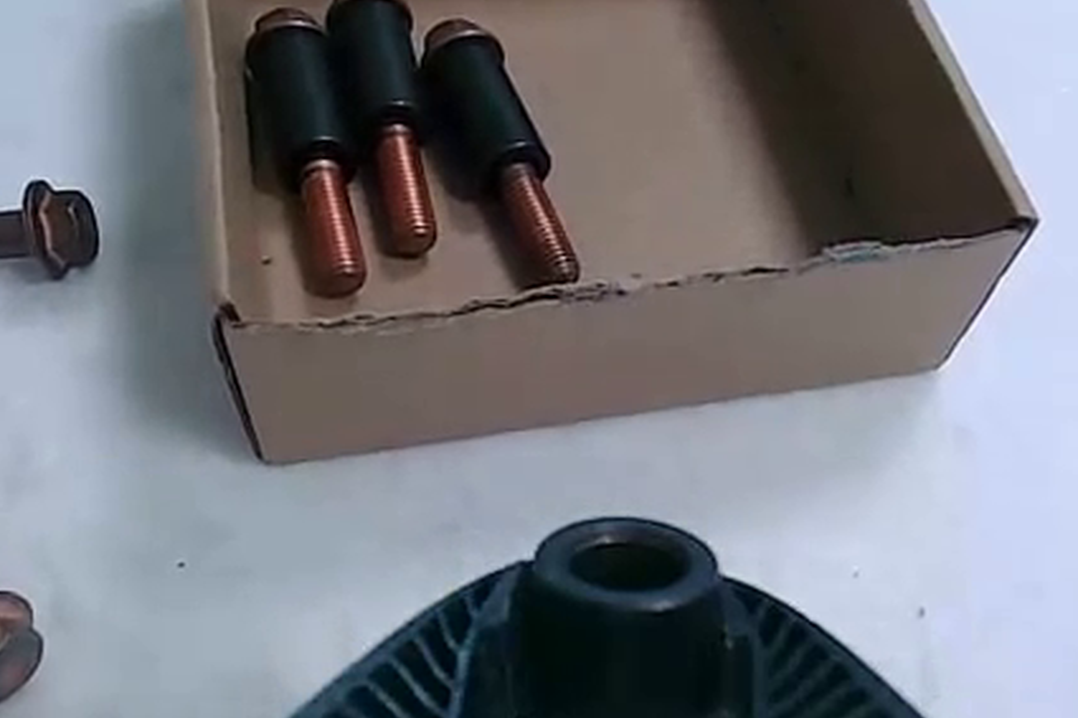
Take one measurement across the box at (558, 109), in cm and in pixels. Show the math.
Physical size ≈ 15.0 cm
Endpoints: (193, 140), (961, 76)
Size in pixels = √((961 − 193)² + (140 − 76)²) = 771 px
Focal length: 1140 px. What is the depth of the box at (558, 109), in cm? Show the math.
Depth = focal length × physical size / size in pixels = 1140 × 15.0 / 771 = 22.2 cm
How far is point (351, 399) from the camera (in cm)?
21.0
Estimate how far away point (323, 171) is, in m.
0.248
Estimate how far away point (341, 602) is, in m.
0.213
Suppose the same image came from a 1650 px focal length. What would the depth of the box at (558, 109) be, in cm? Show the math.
Depth = focal length × physical size / size in pixels = 1650 × 15.0 / 771 = 32.1 cm
